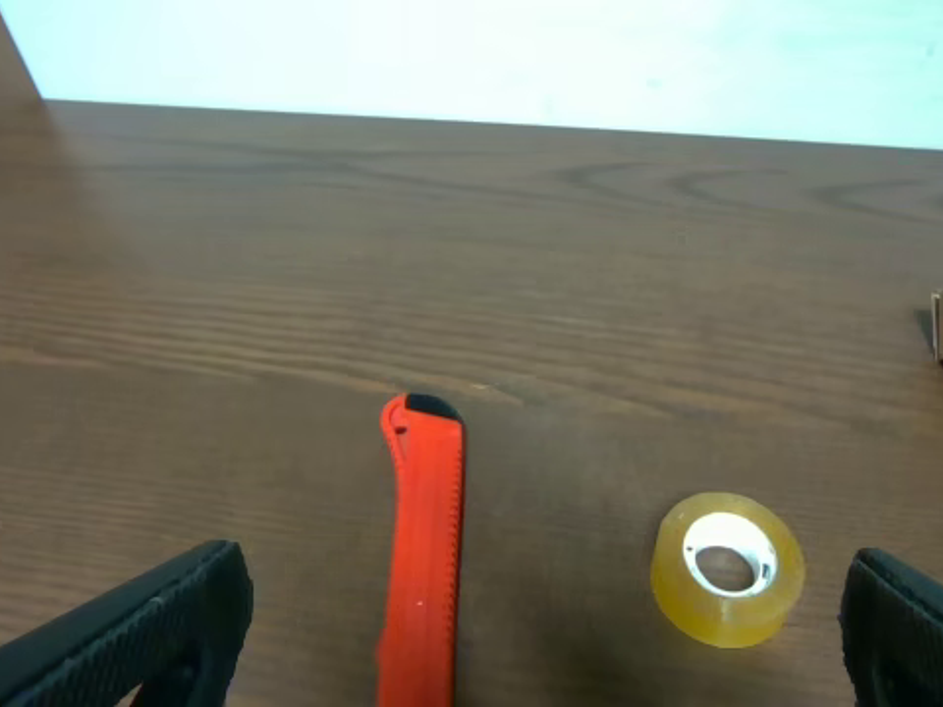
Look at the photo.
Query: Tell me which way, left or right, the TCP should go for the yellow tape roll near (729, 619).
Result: Right
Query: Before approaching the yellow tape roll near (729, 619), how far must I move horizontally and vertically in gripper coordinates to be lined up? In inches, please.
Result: 2.6 in right, 4.3 in down
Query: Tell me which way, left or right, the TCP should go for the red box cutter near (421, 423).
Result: Left
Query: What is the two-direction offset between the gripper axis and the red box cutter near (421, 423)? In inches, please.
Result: 2.1 in left, 3.2 in down
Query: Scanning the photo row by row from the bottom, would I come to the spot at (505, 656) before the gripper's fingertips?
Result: Yes
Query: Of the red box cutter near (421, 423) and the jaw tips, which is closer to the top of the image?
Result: The red box cutter near (421, 423)
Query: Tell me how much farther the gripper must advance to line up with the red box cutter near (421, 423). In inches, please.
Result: Approx. 6.7 in
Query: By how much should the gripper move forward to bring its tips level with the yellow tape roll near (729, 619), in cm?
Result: Approx. 8.8 cm
